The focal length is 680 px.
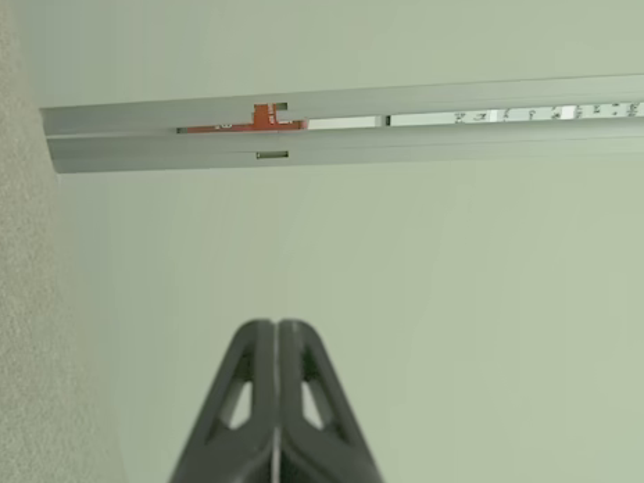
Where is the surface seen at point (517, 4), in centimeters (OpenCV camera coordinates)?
(18.4, -22.4, 67.9)

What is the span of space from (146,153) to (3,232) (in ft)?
1.456

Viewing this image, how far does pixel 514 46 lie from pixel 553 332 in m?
0.364

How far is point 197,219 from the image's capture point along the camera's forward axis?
2.556ft

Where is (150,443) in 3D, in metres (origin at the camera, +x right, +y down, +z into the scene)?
(-0.247, 0.292, 0.941)

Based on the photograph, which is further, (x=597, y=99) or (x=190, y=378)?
(x=190, y=378)

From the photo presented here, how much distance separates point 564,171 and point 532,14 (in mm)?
176

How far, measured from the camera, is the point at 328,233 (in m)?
0.795

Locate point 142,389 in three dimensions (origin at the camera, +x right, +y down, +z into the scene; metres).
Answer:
(-0.245, 0.201, 0.893)

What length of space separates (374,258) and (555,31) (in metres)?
0.300

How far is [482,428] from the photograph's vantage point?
0.944m

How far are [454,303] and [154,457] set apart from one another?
48.6 centimetres

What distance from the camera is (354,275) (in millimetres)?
821

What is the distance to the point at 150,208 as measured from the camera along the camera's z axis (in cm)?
77.0

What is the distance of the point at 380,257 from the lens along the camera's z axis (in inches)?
31.94

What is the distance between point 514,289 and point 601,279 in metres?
0.102

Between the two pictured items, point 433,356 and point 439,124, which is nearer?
point 439,124

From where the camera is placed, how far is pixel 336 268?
2.678 ft

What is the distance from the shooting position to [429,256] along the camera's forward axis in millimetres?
814

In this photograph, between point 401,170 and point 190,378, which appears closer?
point 401,170

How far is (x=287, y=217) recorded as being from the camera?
2.566 feet
